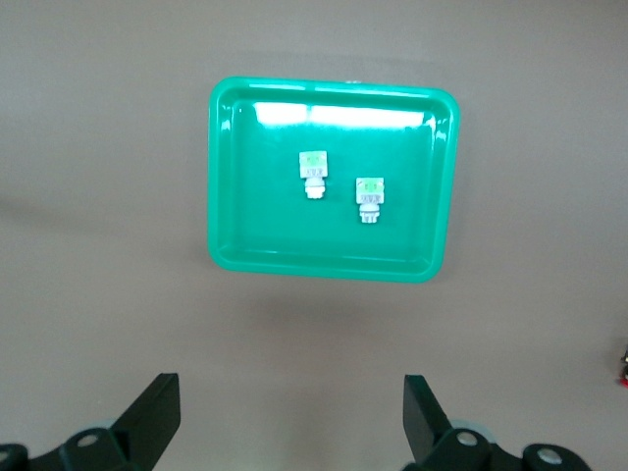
Find the true width of the green tray. Measure in millimeters.
331 millimetres
